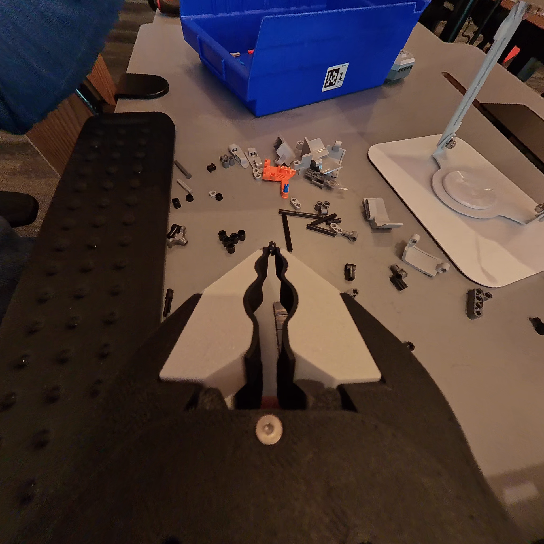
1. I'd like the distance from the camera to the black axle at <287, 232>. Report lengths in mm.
approximately 229 mm
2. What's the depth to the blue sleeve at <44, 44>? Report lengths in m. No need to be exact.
approximately 0.21 m
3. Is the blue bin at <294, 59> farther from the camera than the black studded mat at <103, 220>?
yes
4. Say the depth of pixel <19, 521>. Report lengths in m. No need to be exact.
approximately 0.11 m
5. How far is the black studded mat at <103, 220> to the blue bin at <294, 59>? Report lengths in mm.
approximately 293 mm
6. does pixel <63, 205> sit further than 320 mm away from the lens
no
